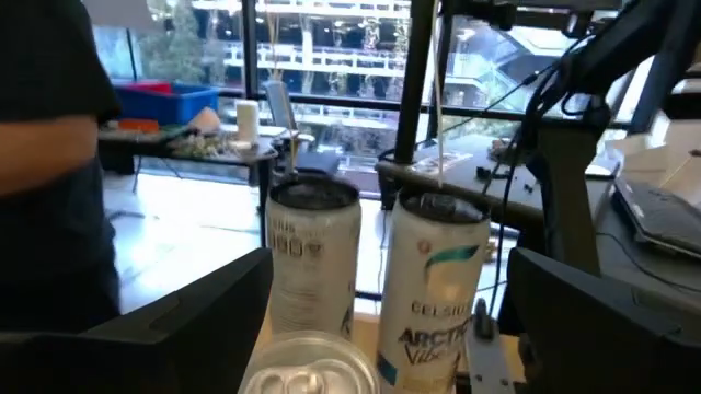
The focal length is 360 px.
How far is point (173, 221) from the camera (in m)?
2.62
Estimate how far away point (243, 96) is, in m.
3.00
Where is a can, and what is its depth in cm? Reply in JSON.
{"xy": [439, 224], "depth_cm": 18.9}
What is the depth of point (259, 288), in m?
0.10
